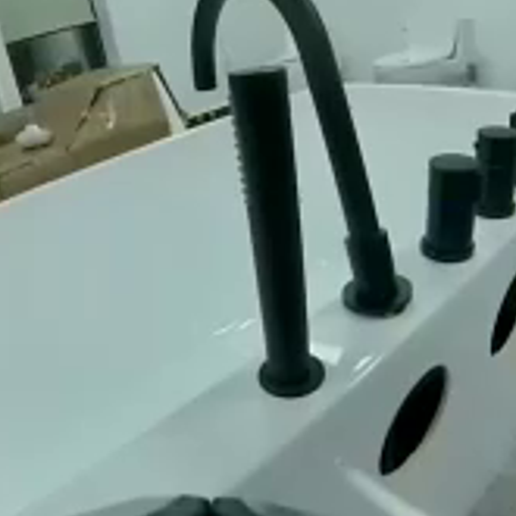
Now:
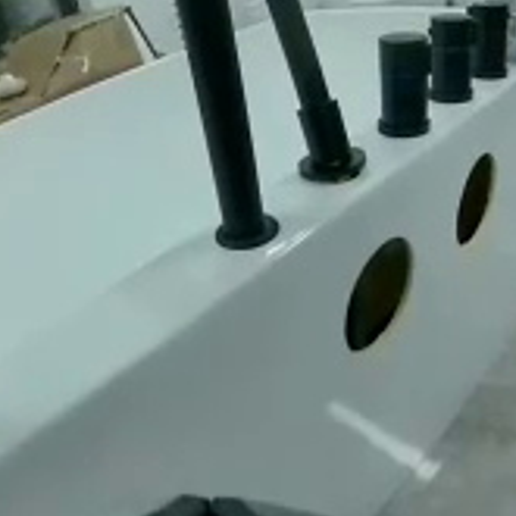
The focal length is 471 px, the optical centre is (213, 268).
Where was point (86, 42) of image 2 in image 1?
[113, 97]
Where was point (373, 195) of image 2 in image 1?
[418, 333]
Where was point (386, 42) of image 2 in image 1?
[436, 167]
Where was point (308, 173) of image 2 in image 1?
[352, 303]
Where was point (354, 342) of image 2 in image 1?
[386, 468]
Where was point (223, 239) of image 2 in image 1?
[267, 381]
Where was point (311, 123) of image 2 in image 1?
[358, 253]
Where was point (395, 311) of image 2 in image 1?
[427, 430]
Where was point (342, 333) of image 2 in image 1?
[376, 463]
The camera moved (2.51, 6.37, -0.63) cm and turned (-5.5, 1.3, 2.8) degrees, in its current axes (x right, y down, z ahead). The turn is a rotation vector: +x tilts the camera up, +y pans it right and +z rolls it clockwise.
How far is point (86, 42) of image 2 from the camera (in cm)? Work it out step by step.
Same point in image 1: (113, 97)
Lens distortion: too large to triangulate
Estimated depth ≈ 176.5 cm
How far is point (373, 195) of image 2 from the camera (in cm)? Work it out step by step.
Same point in image 1: (418, 333)
Lens distortion: too large to triangulate
Estimated depth ≈ 34.8 cm
